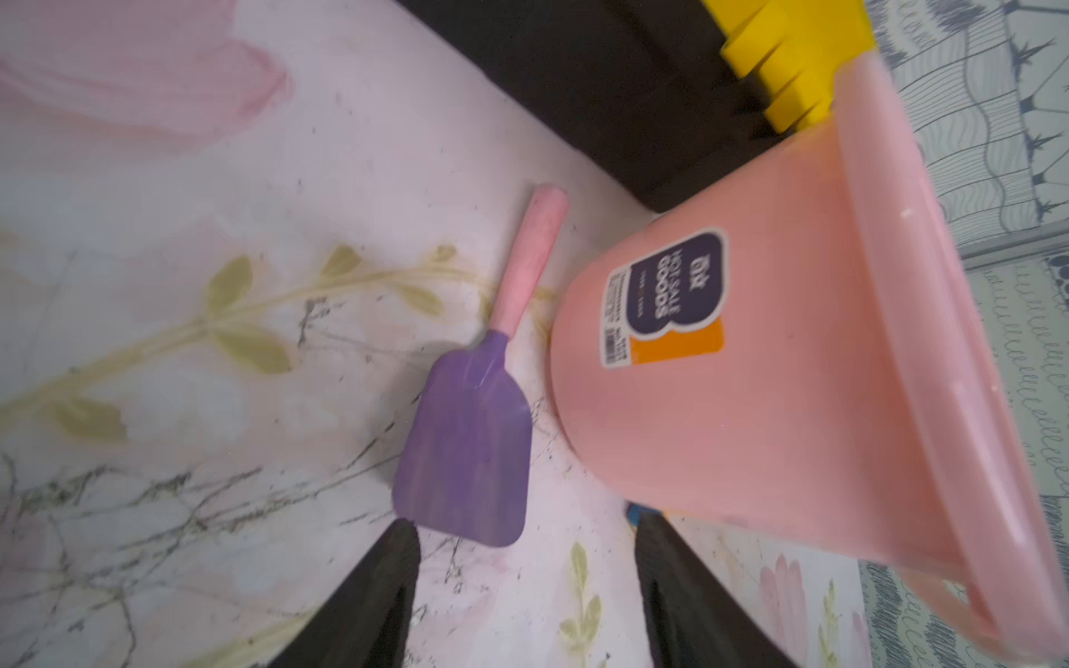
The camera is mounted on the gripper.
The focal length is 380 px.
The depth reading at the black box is 25.8 cm.
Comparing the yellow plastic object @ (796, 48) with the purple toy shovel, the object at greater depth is the yellow plastic object.
